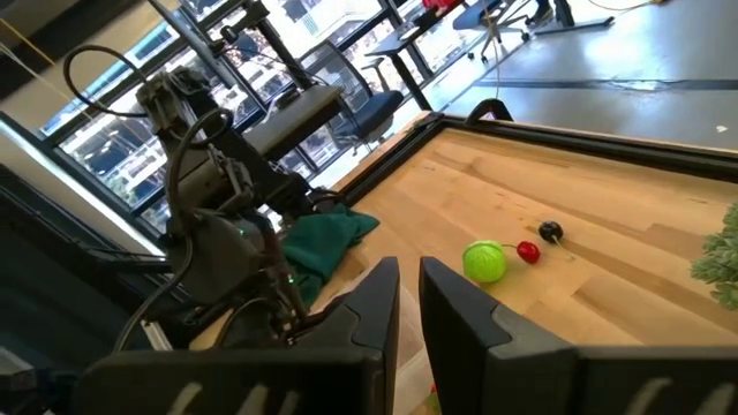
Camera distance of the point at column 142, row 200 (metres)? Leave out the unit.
3.26
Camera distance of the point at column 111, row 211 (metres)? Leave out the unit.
3.03
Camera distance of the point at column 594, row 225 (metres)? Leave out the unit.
0.42
